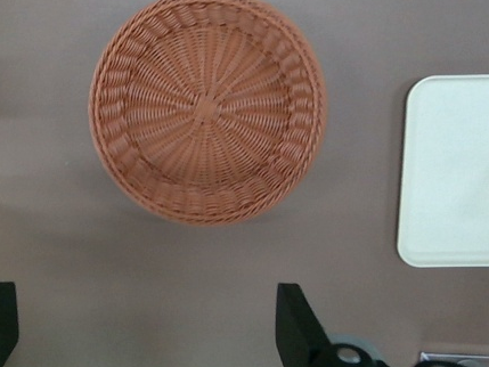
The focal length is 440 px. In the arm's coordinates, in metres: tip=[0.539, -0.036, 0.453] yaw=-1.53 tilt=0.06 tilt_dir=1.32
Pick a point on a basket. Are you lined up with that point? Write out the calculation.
Basket: pixel (206, 107)
Where the gripper would land: (191, 138)
Offset right in the picture ≈ 0.020 m
Offset up in the picture ≈ 0.041 m
Picture right, in the arm's axes = (cos(yaw), sin(yaw)) = (cos(-1.53), sin(-1.53)) = (0.041, -0.999)
Picture up, in the arm's axes = (-sin(yaw), cos(yaw)) = (0.999, 0.041)
Move = offset right · picture right + offset up · picture up = 0.020 · (0.041, -0.999) + 0.041 · (0.999, 0.041) = (0.042, -0.018) m
Goal = tip + move = (0.539, -0.036) + (0.042, -0.018) = (0.581, -0.054) m
Length of the move = √(0.042² + (-0.018)²) = 0.046 m
Lined up (within 0.02 m)? 0.046 ≥ 0.02, so no
